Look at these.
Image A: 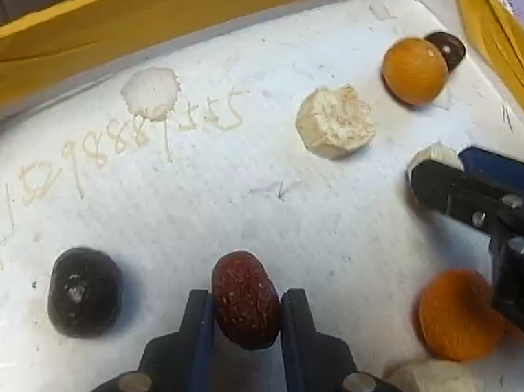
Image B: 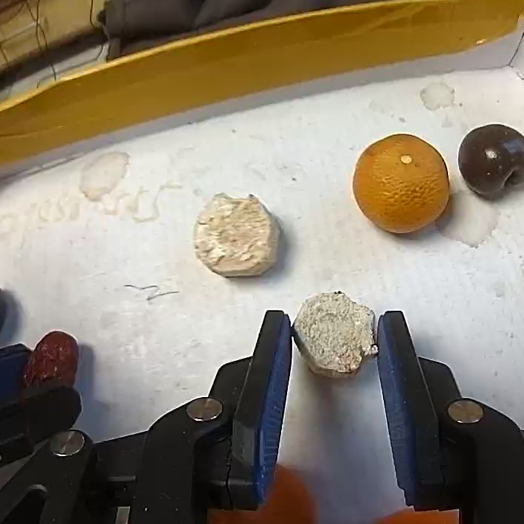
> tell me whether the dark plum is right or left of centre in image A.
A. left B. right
A
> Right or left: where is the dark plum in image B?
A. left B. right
B
